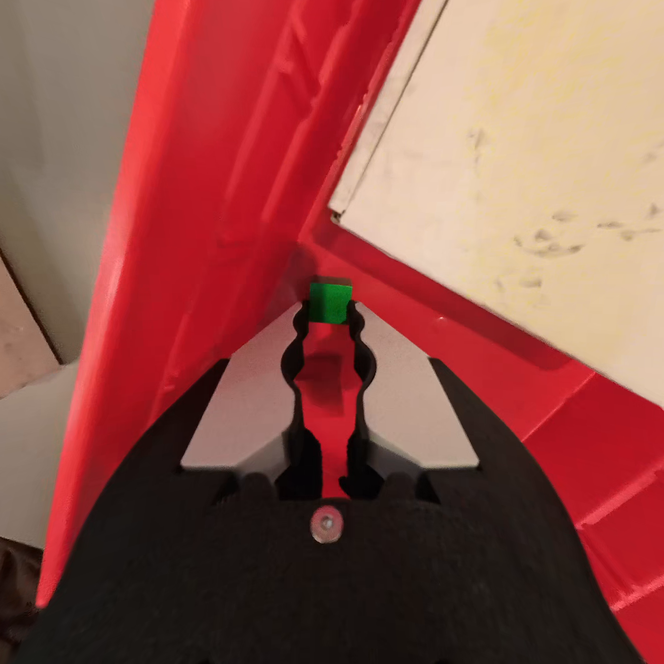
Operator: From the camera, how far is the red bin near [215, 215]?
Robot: Approx. 2.7 inches
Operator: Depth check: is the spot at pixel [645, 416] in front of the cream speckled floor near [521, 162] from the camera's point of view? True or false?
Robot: False
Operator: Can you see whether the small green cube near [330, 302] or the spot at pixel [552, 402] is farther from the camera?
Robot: The spot at pixel [552, 402]
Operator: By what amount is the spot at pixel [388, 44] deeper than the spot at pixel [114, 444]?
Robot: Approx. 1.2 inches
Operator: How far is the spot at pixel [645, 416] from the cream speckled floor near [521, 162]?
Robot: Approx. 5.5 inches
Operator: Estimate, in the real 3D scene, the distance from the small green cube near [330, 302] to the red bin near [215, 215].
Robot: Approx. 3.0 inches
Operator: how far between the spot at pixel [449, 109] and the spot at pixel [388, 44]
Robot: Approx. 2.4 inches
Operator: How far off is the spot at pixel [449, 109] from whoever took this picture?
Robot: Approx. 3.1 inches
